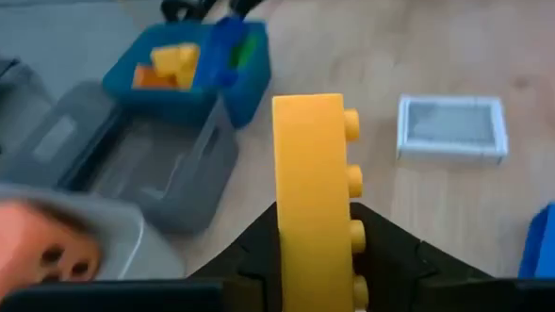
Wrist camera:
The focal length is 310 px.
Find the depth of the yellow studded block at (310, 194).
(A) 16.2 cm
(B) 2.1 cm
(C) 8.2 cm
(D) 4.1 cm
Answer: (C) 8.2 cm
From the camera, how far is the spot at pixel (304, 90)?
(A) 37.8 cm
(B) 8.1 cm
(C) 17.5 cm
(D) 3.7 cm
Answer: (A) 37.8 cm
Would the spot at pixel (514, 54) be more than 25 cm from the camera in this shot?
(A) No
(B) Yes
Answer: (B) Yes
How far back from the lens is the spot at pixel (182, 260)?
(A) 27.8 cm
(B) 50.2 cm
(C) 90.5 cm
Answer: (A) 27.8 cm
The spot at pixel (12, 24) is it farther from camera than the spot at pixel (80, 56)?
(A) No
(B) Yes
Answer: (B) Yes
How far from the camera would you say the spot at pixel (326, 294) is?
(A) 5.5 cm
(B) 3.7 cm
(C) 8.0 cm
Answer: (C) 8.0 cm
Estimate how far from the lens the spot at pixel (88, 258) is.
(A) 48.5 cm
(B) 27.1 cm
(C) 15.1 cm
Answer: (B) 27.1 cm
